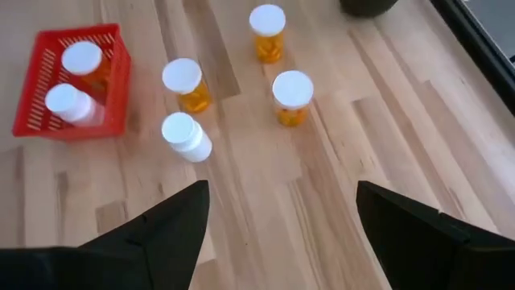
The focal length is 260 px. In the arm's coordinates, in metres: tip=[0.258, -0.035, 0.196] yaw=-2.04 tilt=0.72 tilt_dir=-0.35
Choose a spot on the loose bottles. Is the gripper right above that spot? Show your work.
Loose bottles: at (291, 95)
Going straight down, the gripper lands at: (288, 224)
Error right in the image ≈ 0.007 m
Error up in the image ≈ 0.129 m
Image right, in the arm's axes = (cos(yaw), sin(yaw)) = (cos(-2.04), sin(-2.04)) = (-0.452, -0.892)
Image up, in the arm's axes = (-sin(yaw), cos(yaw)) = (0.892, -0.452)
Move = error right · image right + error up · image up = 0.007 · (-0.452, -0.892) + 0.129 · (0.892, -0.452) = (0.112, -0.065) m
Target = tip + move = (0.258, -0.035) + (0.112, -0.065) = (0.370, -0.100) m
Length of the move = √(0.112² + (-0.065)²) = 0.129 m
Lined up (within 0.02 m)? 0.129 ≥ 0.02, so no
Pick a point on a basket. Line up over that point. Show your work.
Basket: at (36, 121)
Going straight down, the gripper lands at: (288, 224)
Error right in the image ≈ -0.310 m
Error up in the image ≈ 0.120 m
Image right, in the arm's axes = (cos(yaw), sin(yaw)) = (cos(-2.04), sin(-2.04)) = (-0.452, -0.892)
Image up, in the arm's axes = (-sin(yaw), cos(yaw)) = (0.892, -0.452)
Move = error right · image right + error up · image up = -0.310 · (-0.452, -0.892) + 0.120 · (0.892, -0.452) = (0.247, 0.222) m
Target = tip + move = (0.258, -0.035) + (0.247, 0.222) = (0.505, 0.187) m
Length of the move = √(0.247² + 0.222²) = 0.332 m
Lined up before the move (within 0.02 m)? 0.332 ≥ 0.02, so no
